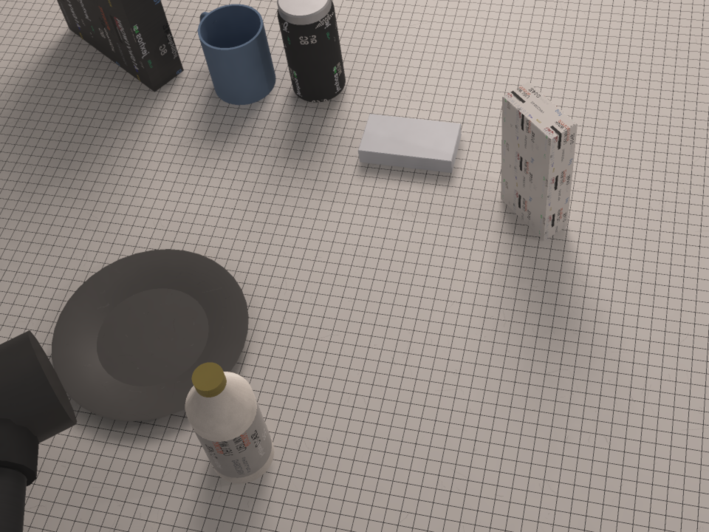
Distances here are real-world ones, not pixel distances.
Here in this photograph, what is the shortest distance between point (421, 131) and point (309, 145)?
0.479 feet

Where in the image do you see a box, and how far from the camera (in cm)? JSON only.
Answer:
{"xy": [410, 142], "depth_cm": 129.7}

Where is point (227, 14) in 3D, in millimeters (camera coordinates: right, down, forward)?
(-166, -330, 1373)

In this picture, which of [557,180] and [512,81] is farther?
[512,81]

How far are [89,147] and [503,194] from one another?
1.799 feet

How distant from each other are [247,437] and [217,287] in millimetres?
251

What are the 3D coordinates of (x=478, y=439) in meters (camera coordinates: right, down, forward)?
(0.128, 0.180, 1.086)

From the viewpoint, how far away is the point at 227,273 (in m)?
1.221

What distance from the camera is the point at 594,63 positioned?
4.504 feet

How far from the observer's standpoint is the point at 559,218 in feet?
3.946

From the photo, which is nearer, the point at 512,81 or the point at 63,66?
the point at 512,81

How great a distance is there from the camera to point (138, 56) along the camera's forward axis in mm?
1382

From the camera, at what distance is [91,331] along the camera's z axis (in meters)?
1.206

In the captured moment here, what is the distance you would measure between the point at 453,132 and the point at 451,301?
0.771 feet

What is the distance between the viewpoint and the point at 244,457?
1.041 meters

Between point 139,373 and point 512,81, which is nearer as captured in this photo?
point 139,373

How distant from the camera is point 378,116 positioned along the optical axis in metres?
1.328

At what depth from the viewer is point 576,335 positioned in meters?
1.144
